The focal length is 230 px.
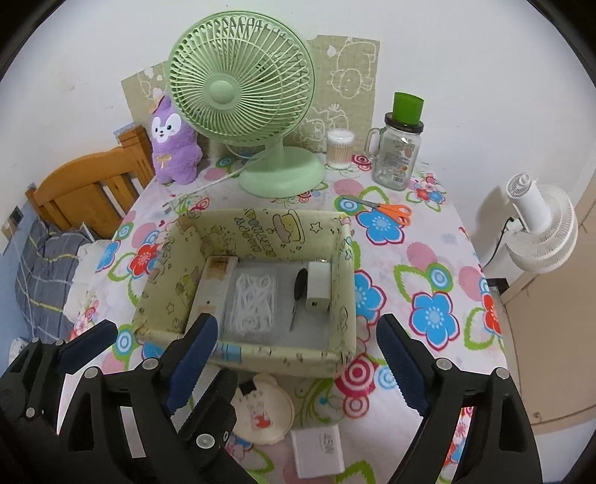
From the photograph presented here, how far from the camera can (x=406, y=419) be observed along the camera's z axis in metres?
0.186

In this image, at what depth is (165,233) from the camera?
14.68 inches

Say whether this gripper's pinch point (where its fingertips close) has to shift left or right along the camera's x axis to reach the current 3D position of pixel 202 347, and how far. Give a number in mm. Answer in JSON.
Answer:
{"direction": "left", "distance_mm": 43}

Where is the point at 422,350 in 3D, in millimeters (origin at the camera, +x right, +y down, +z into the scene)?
(52, 39, 78)

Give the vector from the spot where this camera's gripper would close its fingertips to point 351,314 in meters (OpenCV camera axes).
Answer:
(0.041, 0.010, 0.042)

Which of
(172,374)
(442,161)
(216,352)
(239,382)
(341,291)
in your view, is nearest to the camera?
(172,374)

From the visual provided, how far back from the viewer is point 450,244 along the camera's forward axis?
12.88 inches

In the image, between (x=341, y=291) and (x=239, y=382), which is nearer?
(x=341, y=291)

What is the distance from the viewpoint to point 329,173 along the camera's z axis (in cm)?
45.0

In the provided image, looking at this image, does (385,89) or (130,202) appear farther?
(130,202)

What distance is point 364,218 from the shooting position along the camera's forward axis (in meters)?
0.367

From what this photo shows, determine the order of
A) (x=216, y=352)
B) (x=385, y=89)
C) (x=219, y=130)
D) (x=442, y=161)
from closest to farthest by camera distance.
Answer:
(x=216, y=352) < (x=219, y=130) < (x=385, y=89) < (x=442, y=161)

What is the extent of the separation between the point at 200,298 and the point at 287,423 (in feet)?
0.580

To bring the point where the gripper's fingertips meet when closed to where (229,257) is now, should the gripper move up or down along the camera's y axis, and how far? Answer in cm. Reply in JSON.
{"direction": "up", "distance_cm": 3.3}

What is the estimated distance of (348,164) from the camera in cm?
45.3

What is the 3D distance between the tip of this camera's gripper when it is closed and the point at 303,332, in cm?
13.4

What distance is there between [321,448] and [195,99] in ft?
1.426

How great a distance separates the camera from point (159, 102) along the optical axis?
1.170 feet

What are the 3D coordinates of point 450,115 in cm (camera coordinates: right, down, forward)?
(36.7, -33.2, 37.8)

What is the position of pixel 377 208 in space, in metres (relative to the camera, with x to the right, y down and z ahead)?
(0.142, -0.081, 0.379)

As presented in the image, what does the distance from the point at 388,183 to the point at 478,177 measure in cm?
38.8

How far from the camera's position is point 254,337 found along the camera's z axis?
24.4 cm

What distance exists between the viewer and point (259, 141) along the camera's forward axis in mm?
316

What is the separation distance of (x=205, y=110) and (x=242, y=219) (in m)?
0.170

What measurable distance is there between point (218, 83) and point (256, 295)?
0.264m

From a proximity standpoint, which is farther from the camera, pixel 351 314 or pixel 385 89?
pixel 385 89

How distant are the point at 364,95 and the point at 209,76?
335mm
